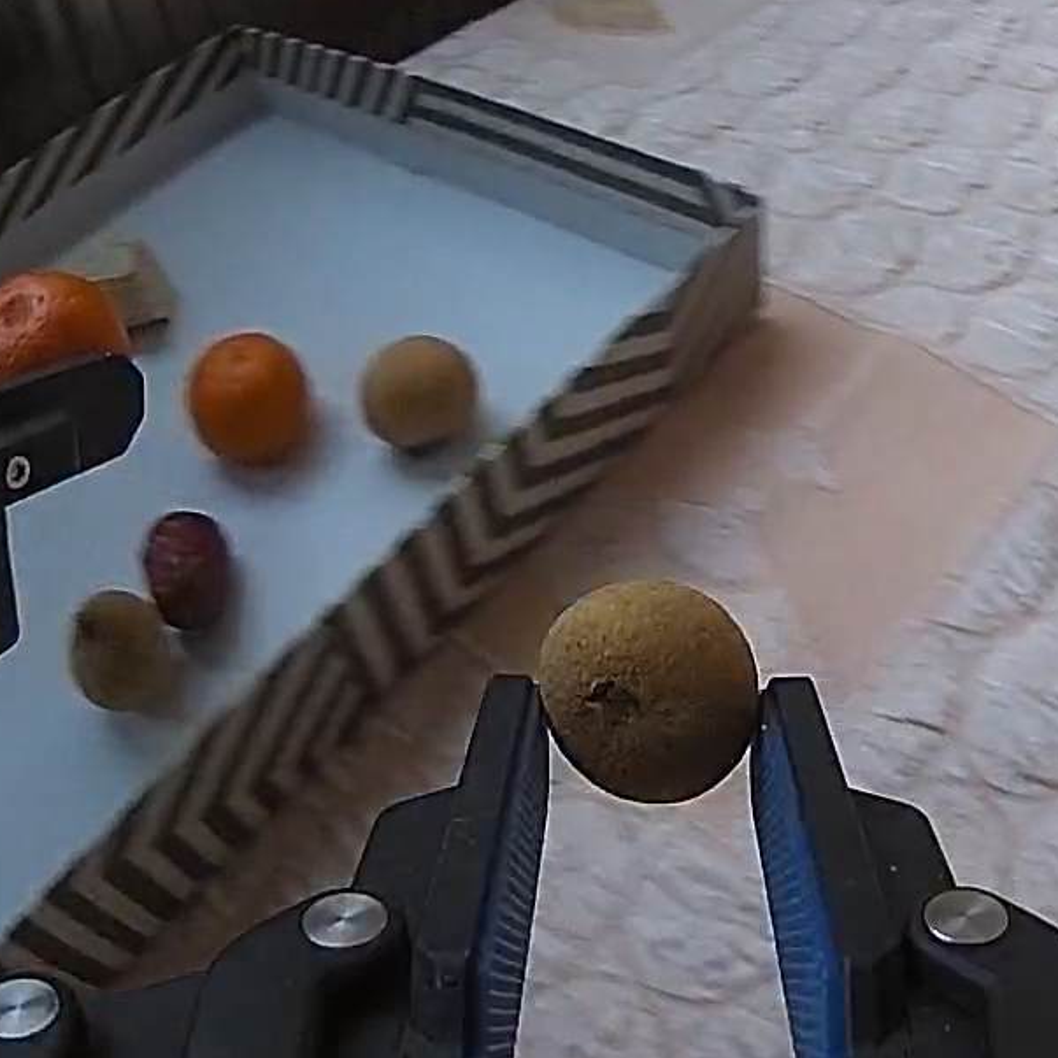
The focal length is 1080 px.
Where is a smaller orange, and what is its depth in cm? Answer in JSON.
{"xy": [28, 321], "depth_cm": 16.8}
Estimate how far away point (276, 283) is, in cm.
30.8
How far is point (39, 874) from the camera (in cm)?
18.9
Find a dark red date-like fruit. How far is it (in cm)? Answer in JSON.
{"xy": [185, 551], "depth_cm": 22.2}
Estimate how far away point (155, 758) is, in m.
0.21
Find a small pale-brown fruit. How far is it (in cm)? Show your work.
Location: (643, 678)
Edge pixels: (621, 583), (680, 800)
Apparent size = sqrt((680 - 621)^2 + (800 - 583)^2) = 225 px
Actual size ≈ 2.5 cm
Depth = focal length * actual size / apparent size = 1080 * 2.5 / 225 = 12.0 cm
